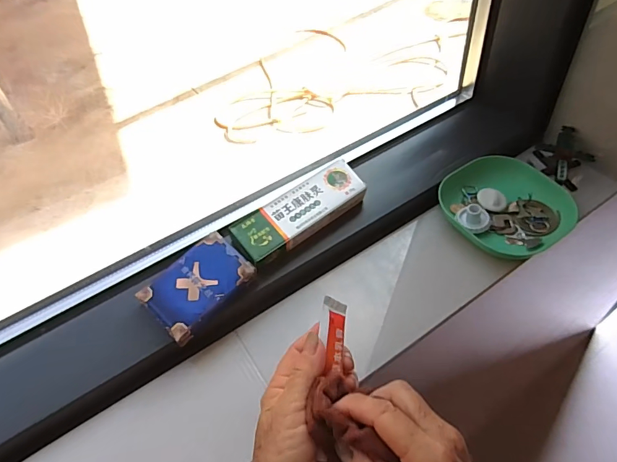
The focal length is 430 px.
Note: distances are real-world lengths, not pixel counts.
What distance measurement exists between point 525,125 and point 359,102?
2161 mm

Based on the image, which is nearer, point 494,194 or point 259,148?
point 494,194

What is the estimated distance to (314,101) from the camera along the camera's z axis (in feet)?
8.880

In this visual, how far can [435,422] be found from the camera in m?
0.279

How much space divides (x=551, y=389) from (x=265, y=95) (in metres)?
2.275

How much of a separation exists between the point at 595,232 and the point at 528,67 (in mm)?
1056

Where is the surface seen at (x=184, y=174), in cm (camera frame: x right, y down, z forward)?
(-71.3, -32.8, 245.8)

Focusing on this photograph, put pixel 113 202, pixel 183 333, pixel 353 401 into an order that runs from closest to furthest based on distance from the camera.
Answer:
1. pixel 353 401
2. pixel 183 333
3. pixel 113 202

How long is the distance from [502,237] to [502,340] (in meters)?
1.149

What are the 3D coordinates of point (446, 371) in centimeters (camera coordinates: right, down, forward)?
(48.4, 49.1, 152.4)

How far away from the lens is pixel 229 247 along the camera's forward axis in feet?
1.337

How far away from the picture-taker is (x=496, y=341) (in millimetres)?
1466

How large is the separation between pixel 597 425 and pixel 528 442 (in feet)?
0.686

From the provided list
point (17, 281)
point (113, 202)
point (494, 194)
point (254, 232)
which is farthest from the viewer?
point (113, 202)

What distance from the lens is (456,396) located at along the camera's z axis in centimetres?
150.4

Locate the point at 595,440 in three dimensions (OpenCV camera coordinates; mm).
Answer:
(821, 597, 1246)

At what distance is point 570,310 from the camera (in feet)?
4.333

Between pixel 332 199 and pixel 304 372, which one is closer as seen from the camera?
pixel 304 372

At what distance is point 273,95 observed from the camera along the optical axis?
2781mm

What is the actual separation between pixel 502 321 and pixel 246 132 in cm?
183.2

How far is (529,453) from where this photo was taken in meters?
1.353

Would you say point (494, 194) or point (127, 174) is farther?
point (127, 174)

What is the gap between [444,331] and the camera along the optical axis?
1.532m
